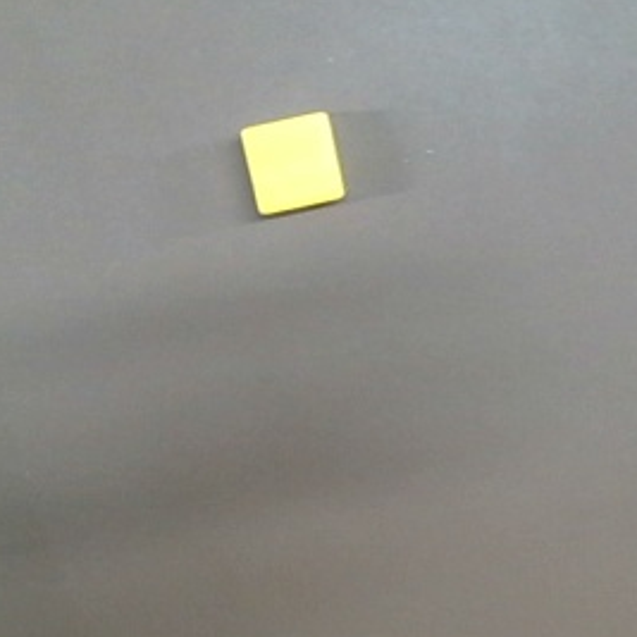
Query: To grasp the block, what opening width is needed?
Result: About 5.2 cm.
Query: What distance separates the block from the camera?
Result: About 53.7 cm.
